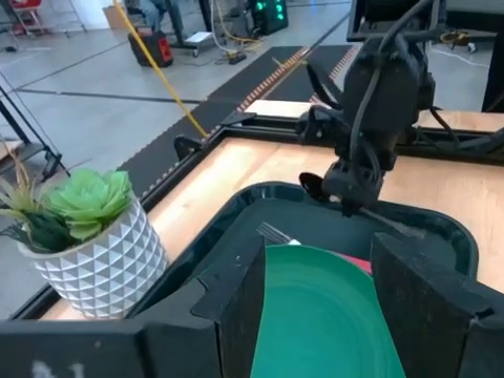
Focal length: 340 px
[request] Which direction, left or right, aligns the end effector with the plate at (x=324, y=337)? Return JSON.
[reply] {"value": "right"}
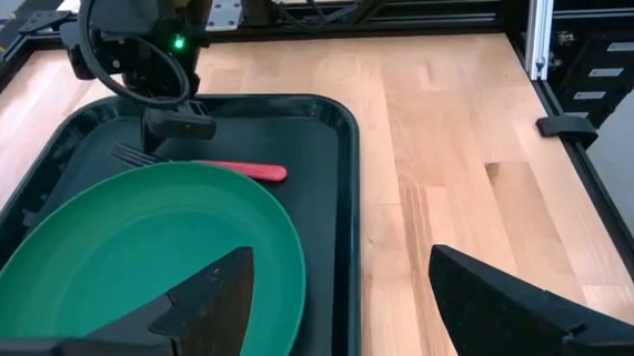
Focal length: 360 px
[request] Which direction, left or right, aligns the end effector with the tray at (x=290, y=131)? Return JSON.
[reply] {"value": "left"}
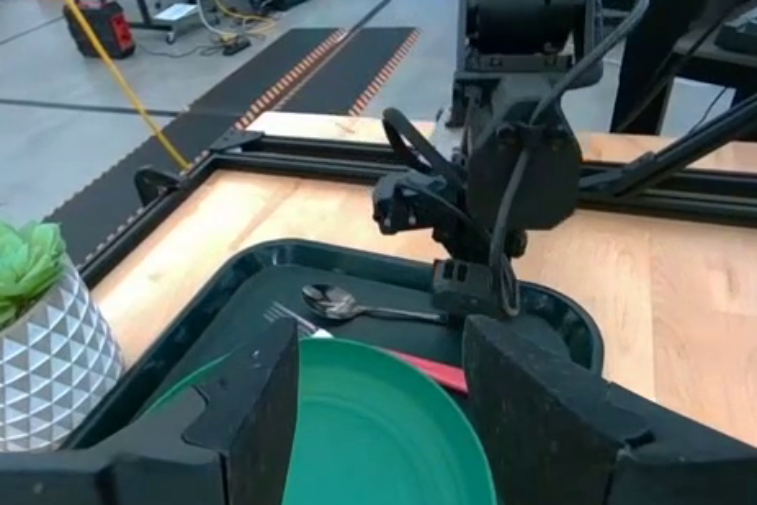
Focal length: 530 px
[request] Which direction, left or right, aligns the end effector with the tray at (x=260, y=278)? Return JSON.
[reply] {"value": "left"}
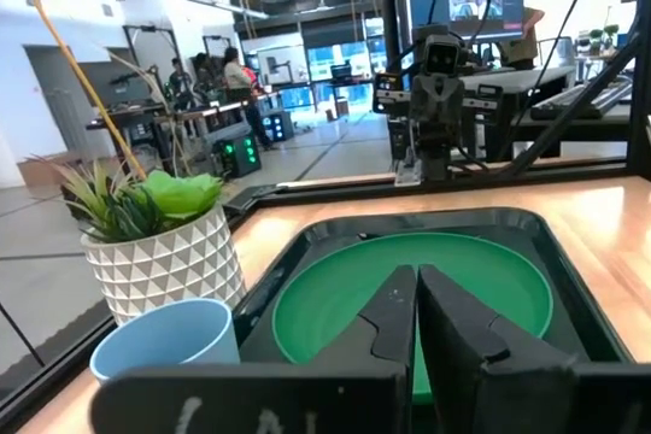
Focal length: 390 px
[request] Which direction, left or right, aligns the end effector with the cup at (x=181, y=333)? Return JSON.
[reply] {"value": "left"}
